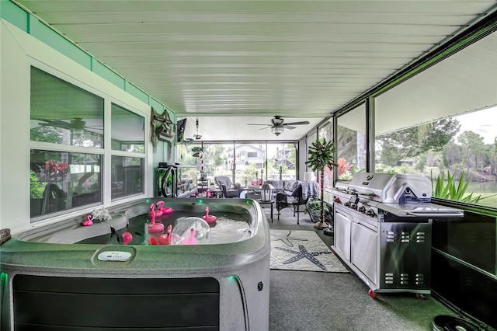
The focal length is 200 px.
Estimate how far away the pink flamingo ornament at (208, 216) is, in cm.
277.4
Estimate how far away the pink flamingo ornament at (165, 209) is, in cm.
311.7
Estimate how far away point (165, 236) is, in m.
1.812
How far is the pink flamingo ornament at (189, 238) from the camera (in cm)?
185.7
